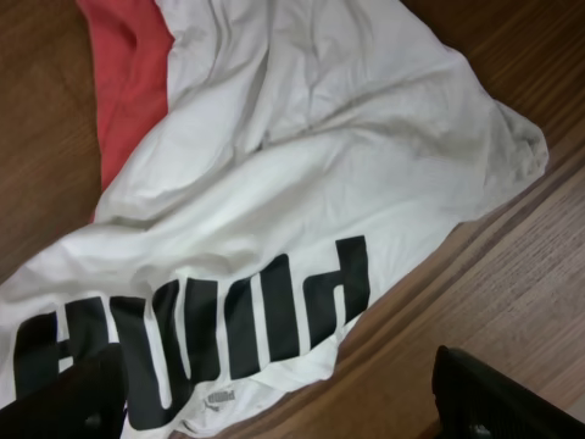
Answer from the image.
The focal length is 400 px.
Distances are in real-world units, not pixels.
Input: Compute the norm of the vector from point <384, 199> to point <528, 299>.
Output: 16.7 centimetres.
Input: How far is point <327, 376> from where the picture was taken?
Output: 30.0 centimetres.
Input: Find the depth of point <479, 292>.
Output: 33.4 centimetres.
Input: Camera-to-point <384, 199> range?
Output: 28.2 centimetres.
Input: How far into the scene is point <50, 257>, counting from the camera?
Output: 26.0 centimetres.
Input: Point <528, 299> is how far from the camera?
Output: 33.6 centimetres.
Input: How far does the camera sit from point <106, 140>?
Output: 30.5 centimetres.
